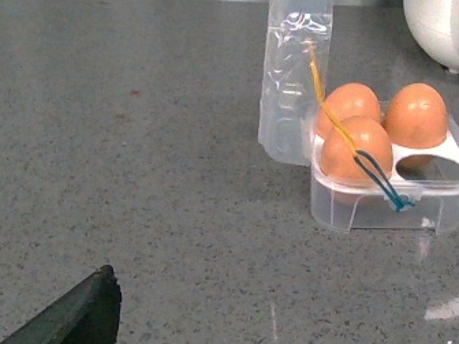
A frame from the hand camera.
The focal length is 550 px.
axial distance tip to the top egg at x=417, y=119: 238 mm
required lateral move for the top egg at x=417, y=119: Right
